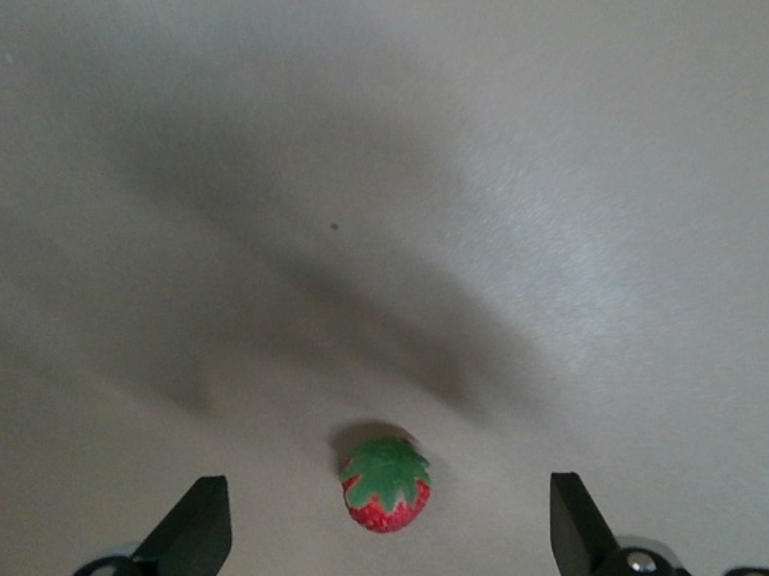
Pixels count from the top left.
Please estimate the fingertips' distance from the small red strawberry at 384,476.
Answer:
Around 1.3cm to the small red strawberry at 384,476.
